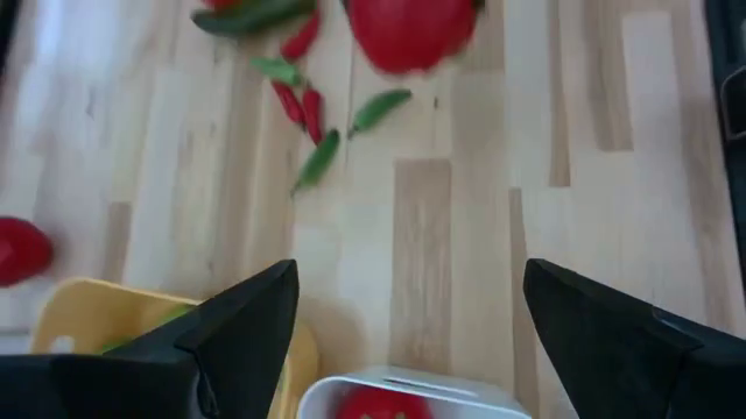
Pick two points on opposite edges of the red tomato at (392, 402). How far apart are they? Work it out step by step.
True size: about 5.8 cm
Opposite edges: (342, 402), (426, 402)
Size in the image = 426 - 342 = 84 px
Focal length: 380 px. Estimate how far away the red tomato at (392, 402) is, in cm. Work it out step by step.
Distance = focal length * true size / size in the image = 380 * 5.8 / 84 = 26.2 cm
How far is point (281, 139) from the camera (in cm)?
34.8
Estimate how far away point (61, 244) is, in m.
0.39
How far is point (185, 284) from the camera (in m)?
0.34
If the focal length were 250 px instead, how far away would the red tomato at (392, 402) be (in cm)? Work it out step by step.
Distance = focal length * true size / size in the image = 250 * 5.8 / 84 = 17.3 cm
